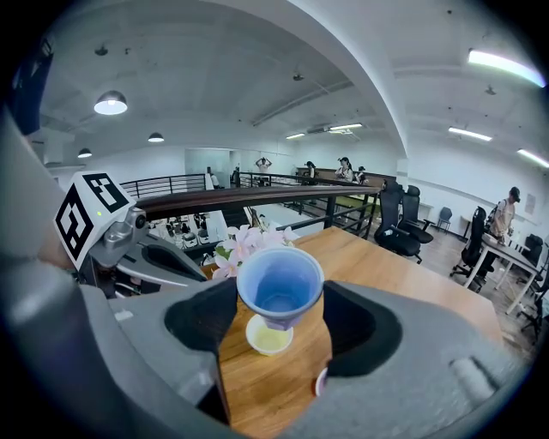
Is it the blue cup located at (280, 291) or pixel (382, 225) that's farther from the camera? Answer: pixel (382, 225)
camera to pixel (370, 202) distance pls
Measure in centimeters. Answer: 173.7 centimeters
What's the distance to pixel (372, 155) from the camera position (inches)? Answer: 158.4 inches
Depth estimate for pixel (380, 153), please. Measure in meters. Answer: 3.787 meters
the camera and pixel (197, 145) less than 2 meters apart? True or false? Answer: false
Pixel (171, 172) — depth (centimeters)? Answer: 409.8 centimeters
